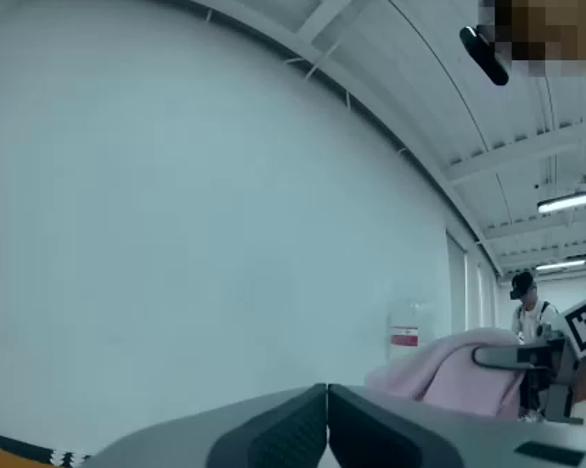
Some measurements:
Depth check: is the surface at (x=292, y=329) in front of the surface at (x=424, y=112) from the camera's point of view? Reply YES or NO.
YES.
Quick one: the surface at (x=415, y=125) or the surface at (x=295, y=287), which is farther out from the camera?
The surface at (x=415, y=125).
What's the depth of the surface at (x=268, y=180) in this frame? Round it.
About 92 cm.
